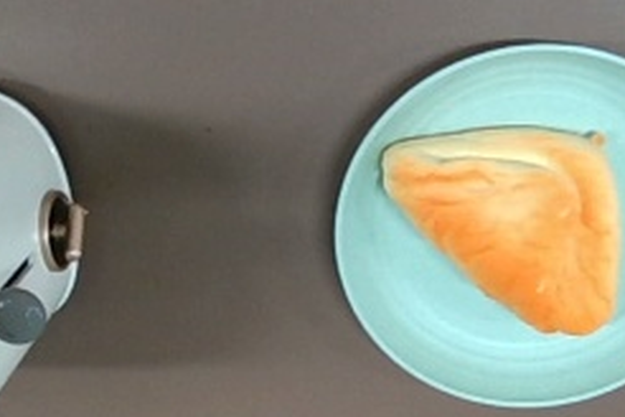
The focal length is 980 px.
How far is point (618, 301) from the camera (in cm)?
52.3
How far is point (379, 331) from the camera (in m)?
0.52
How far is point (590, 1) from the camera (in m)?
0.47
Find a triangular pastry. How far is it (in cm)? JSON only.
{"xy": [522, 219], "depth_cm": 46.6}
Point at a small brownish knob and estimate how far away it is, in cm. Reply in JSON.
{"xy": [67, 232], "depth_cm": 48.1}
